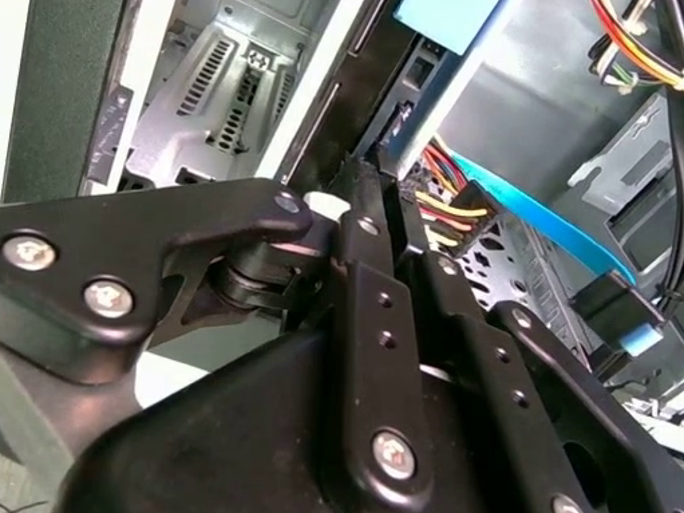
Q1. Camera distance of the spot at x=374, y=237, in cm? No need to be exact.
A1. 12 cm.

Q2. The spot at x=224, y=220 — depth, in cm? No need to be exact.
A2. 10 cm.

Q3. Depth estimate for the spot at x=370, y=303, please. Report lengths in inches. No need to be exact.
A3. 4 in.

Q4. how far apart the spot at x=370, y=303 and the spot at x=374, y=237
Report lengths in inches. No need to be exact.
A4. 1 in.

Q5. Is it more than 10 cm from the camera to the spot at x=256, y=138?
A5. Yes.

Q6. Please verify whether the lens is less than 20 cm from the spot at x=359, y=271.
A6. Yes.

